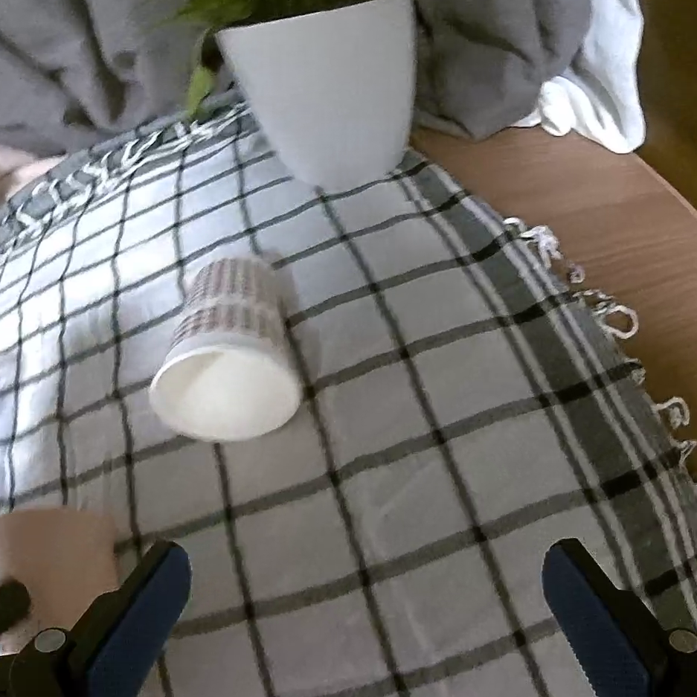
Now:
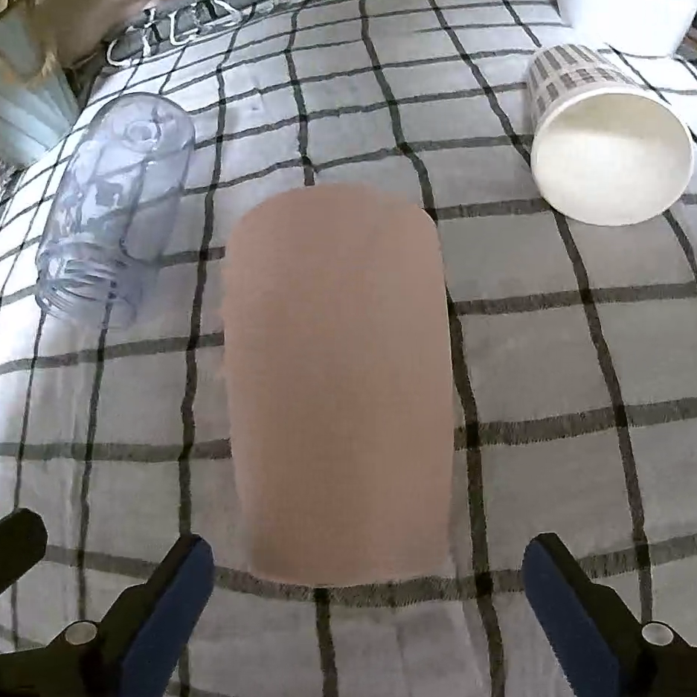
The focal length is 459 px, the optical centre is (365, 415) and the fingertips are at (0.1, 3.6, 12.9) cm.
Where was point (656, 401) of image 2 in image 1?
[283, 594]
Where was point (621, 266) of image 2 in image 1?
[257, 478]
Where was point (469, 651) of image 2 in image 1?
out of view
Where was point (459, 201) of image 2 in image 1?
[148, 443]
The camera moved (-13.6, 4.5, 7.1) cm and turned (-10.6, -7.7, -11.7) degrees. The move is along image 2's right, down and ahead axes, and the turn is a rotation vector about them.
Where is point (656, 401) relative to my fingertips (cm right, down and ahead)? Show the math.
Match in image 1: (283, 594)
Lens distortion: too large to triangulate
Estimated depth ≈ 15.0 cm
Right of the camera ≈ 11.1 cm
Down from the camera ≈ -0.6 cm
From the fingertips = (right, down, depth) - fingertips = (11.1, -0.6, 15.0) - (0.1, 3.6, 12.9) = (11.0, -4.2, 2.1) cm
Is that point where the fingertips would close? no
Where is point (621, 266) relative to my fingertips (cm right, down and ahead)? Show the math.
Match in image 1: (257, 478)
Lens distortion: too large to triangulate
Estimated depth ≈ 16.9 cm
Right of the camera ≈ 11.1 cm
Down from the camera ≈ -6.5 cm
From the fingertips = (right, down, depth) - fingertips = (11.1, -6.5, 16.9) - (0.1, 3.6, 12.9) = (11.0, -10.1, 4.0) cm
Is that point where the fingertips would close? no
